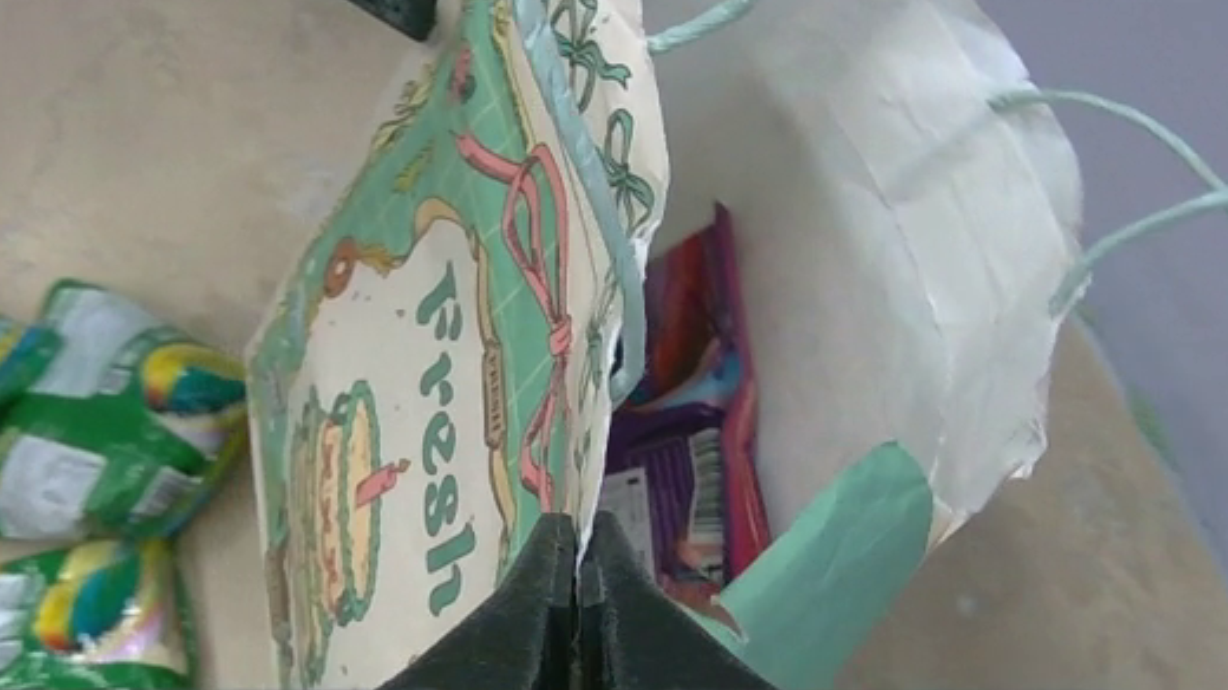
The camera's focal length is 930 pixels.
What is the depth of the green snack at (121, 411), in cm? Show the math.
True size ≈ 10.4 cm
Endpoints: (48, 537), (171, 327)
Size in pixels = √((171 − 48)² + (537 − 327)²) = 243 px
Depth = focal length × true size ÷ size in pixels = 930 × 10.4 ÷ 243 = 39.8 cm
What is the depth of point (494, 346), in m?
0.20
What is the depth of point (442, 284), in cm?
22.9
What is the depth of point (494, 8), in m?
0.20
